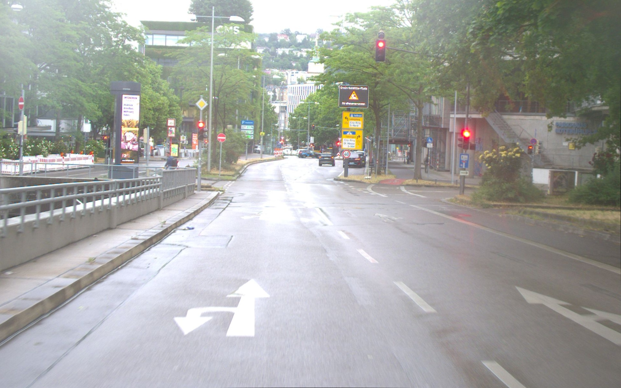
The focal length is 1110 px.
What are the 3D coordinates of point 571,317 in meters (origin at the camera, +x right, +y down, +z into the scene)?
(2.68, 1.29, 11.29)

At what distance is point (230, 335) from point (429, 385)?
8.23 feet

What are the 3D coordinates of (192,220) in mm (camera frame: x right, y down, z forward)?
(-2876, 758, 27472)

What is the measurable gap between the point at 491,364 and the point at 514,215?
85.0 feet

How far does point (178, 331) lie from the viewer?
9.85 meters

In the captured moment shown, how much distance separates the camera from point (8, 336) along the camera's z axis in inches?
369

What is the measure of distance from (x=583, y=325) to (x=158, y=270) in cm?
656

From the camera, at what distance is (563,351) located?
9.10 m

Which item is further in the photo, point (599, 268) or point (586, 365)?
point (599, 268)

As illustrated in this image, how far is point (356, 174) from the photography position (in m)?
76.2

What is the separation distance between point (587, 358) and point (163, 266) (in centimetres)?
826

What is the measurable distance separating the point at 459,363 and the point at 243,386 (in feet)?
6.04

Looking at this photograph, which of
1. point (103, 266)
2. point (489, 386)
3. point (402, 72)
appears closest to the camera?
point (489, 386)

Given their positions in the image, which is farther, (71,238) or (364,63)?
(364,63)

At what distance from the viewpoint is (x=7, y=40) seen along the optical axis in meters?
63.2

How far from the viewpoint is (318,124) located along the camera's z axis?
7872 centimetres

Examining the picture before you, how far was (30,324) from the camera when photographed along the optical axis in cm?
1020

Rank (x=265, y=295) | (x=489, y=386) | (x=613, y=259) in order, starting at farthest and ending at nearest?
(x=613, y=259) > (x=265, y=295) > (x=489, y=386)

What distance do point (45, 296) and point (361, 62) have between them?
201 ft

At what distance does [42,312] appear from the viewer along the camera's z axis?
419 inches

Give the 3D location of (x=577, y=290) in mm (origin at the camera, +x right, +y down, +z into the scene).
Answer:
(3382, 1256, 13938)

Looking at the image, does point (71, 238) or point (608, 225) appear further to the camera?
point (608, 225)

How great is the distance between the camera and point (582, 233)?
2595cm
